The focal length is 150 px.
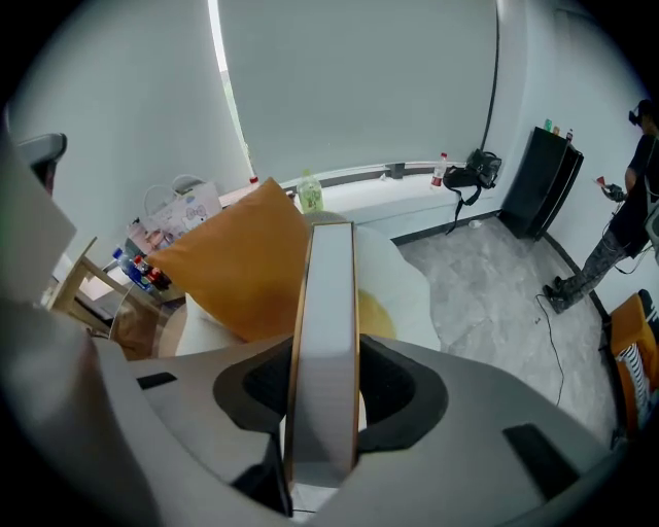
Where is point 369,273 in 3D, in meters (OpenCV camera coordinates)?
(0.144, 0.057, 0.592)

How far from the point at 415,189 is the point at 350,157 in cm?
40.9

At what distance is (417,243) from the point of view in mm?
1018

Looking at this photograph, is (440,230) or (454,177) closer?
(454,177)

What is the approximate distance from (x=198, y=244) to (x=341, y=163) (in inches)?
29.13

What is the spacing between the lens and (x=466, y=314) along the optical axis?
0.670m

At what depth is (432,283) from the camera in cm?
81.4

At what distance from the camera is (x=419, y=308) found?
537 millimetres

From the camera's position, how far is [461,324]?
2.110 feet

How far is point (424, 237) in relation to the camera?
1.040 meters

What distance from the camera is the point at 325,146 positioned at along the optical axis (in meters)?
0.651

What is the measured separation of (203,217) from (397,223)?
103.3 centimetres

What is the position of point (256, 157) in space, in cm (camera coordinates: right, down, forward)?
(-33.7, -45.1, 58.9)

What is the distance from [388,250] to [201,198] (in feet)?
2.973

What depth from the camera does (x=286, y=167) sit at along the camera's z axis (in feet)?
2.187

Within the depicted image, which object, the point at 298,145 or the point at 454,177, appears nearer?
the point at 298,145
